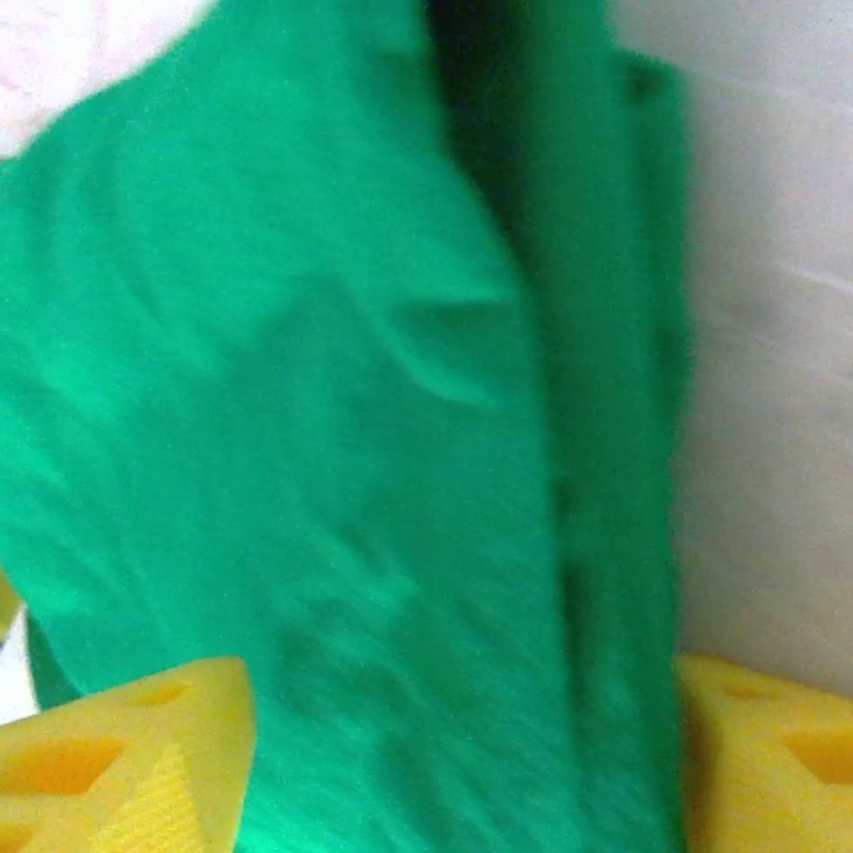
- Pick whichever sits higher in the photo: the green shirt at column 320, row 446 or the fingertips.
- The green shirt at column 320, row 446 is higher in the photo.
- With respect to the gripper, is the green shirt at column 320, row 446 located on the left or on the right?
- Left for the green shirt at column 320, row 446.
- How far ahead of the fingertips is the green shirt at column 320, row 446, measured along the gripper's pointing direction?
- About 1.0 in along the axis.
